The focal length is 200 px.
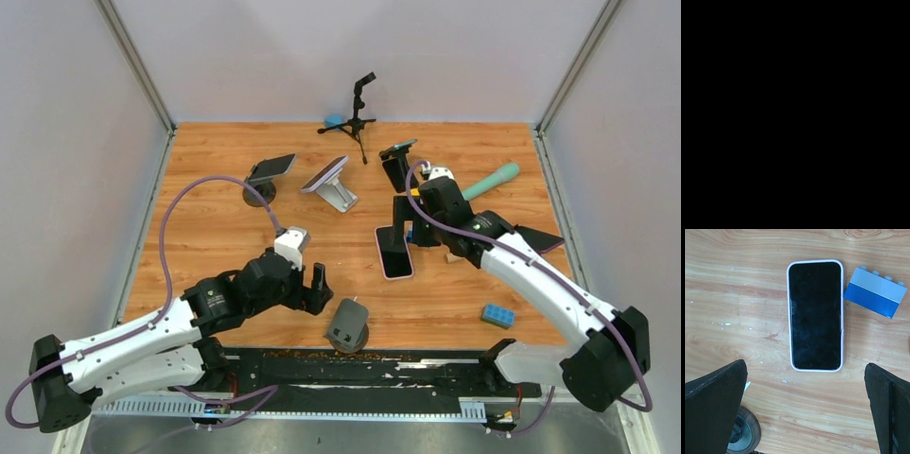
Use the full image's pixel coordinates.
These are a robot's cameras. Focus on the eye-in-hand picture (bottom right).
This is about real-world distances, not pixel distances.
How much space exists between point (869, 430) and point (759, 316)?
23.6 cm

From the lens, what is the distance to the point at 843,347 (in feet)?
0.909

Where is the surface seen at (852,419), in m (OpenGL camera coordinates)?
(0.083, -0.117, -0.297)

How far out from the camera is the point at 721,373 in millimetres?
116

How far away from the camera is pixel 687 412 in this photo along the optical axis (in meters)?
0.084

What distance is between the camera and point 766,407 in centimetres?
33.0

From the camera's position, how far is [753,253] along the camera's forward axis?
291 millimetres

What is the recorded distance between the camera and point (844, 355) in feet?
0.930

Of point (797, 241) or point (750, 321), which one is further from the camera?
point (750, 321)

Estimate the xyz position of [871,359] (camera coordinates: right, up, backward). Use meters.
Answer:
(0.103, -0.025, -0.274)

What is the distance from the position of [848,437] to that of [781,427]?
108 millimetres

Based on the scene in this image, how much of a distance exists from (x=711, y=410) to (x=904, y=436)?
90 millimetres

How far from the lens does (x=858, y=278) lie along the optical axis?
23.2cm

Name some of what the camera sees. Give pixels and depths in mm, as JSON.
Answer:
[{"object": "blue brick", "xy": [875, 292], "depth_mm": 229}]

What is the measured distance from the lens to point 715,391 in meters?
0.106

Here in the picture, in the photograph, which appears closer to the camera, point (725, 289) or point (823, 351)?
point (823, 351)

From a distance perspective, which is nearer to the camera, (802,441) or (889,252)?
(889,252)

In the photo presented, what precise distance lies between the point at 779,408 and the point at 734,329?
143 millimetres
